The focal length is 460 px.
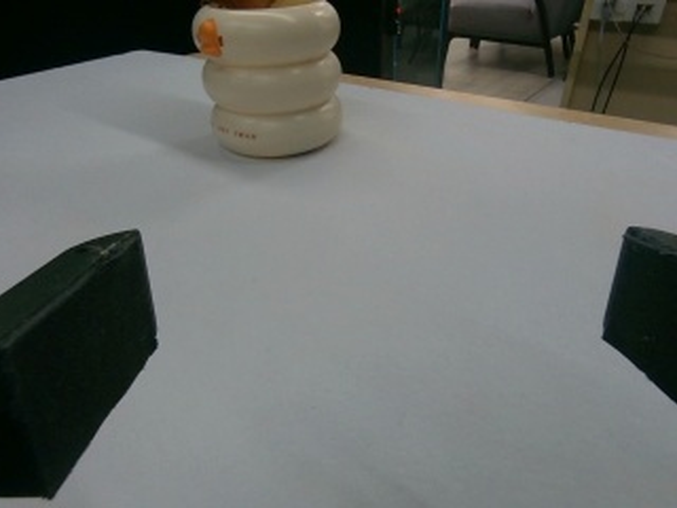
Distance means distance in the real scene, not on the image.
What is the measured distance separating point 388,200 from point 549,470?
183mm

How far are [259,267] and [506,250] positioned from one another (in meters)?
0.13

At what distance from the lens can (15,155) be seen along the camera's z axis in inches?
14.44

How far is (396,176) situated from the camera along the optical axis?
31.6 cm

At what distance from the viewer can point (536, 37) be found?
3.04m

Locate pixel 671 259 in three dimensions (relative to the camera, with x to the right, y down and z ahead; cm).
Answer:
(5.6, 0.1, 7.6)

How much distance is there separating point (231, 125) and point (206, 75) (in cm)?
3.8

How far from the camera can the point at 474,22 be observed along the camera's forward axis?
3171mm

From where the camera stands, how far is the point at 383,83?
55.9 cm

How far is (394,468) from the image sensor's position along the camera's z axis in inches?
5.73

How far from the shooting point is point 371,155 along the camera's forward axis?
0.35 meters

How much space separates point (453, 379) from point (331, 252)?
98 millimetres

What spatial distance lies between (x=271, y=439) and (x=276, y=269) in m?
0.10

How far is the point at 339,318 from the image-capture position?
20.3 centimetres

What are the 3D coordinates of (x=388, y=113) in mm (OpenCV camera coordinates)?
(46, -131, 427)

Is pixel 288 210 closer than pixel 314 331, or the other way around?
pixel 314 331

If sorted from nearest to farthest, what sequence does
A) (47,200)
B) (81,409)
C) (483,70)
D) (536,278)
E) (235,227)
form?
(81,409)
(536,278)
(235,227)
(47,200)
(483,70)

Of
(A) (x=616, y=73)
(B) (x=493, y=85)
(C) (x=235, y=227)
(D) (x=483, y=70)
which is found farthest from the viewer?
(D) (x=483, y=70)

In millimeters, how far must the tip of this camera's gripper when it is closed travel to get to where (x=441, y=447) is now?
73

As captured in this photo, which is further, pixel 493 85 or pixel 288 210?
pixel 493 85

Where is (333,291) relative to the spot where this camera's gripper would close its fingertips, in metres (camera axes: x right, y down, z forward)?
(-0.013, 0.011, 0.106)

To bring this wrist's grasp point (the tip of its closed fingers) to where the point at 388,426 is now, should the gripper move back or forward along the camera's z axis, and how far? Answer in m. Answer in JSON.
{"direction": "forward", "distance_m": 0.046}

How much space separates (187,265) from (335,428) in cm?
12.4

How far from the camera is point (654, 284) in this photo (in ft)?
0.26

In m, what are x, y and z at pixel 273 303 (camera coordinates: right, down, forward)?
(-0.030, 0.023, 0.213)

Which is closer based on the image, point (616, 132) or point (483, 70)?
point (616, 132)

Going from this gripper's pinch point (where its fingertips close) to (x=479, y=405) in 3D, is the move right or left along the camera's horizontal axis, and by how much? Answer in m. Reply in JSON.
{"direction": "right", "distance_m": 0.040}
